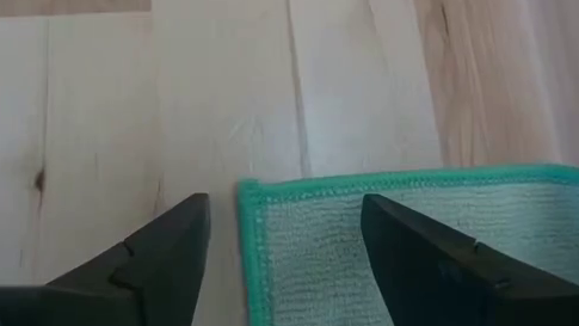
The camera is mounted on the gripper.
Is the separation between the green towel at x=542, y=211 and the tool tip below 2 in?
no
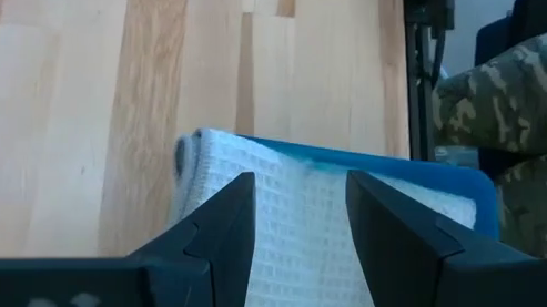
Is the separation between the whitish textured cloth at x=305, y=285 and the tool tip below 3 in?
no
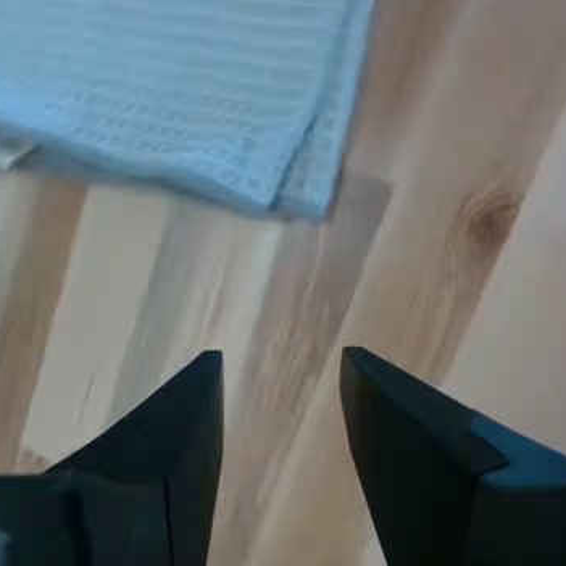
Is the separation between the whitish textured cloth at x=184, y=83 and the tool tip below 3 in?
no
